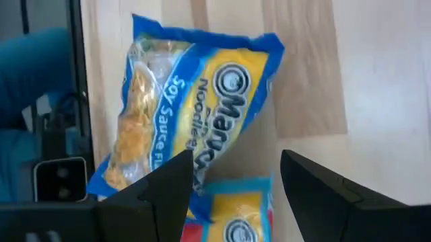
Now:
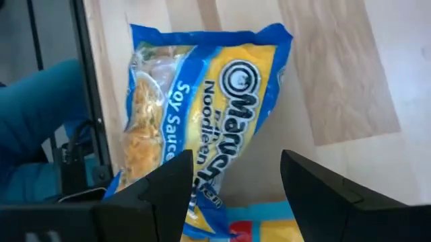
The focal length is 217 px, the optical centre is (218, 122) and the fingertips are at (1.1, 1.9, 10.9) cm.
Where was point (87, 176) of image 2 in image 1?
[67, 146]
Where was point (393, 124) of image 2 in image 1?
[343, 127]
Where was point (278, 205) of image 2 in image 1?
[245, 181]
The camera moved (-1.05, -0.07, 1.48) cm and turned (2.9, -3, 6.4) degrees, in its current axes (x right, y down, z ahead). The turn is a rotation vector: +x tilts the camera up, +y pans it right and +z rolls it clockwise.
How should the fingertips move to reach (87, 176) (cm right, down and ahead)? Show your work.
Same point in image 1: (67, 146)
Lens distortion: small
Without the rotation = (67, 146) rotated by (-2.9, 3, -6.4) degrees = (86, 172)
Disparity in y = 172 − 176 = -4 px, too small to triangulate
Estimated depth ≈ 21.0 cm
Right of the camera = (x − centre x) × depth / focal length = (87 − 218) × 21.0 / 217 = -12.7 cm
Down from the camera = (y − centre y) × depth / focal length = (176 − 122) × 21.0 / 217 = 5.2 cm
From the fingertips = (right, down, depth) − fingertips = (-12.7, 5.2, 21.0) − (1.1, 1.9, 10.9) = (-13.8, 3.3, 10.1) cm
Between the fingers? no
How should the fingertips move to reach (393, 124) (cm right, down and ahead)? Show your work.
Same point in image 1: (343, 127)
Lens distortion: small
Without the rotation = (343, 127) rotated by (-2.9, 3, -6.4) degrees = (359, 123)
Disparity in x = 359 − 393 = -34 px
Pixels from centre = 359 − 218 = 141 px
Depth = (focal length × move right − pixels from centre × move ahead) / disparity = (217 × (-1.05) − 141 × 1.48) / (-34) = (-227.85 − 208.68) / (-34) = -436.53 / (-34) = 12.8 cm
Right of the camera = (x − centre x) × depth / focal length = (393 − 218) × 12.8 / 217 = 10.3 cm
Down from the camera = (y − centre y) × depth / focal length = (124 − 122) × 12.8 / 217 = 0.1 cm
From the fingertips = (right, down, depth) − fingertips = (10.3, 0.1, 12.8) − (1.1, 1.9, 10.9) = (9.2, -1.8, 1.9) cm
Between the fingers? no
